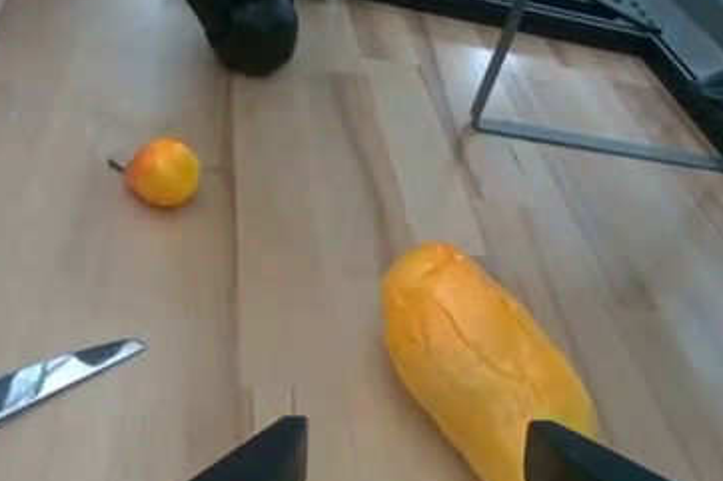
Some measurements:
Prompt: How far must the end effector move forward until its tips are level with the oblong yellow-orange fruit in m?
Response: 0.117

Prompt: I need to line up with the oblong yellow-orange fruit. How far sideways in m? Positive means right.
Response: 0.033

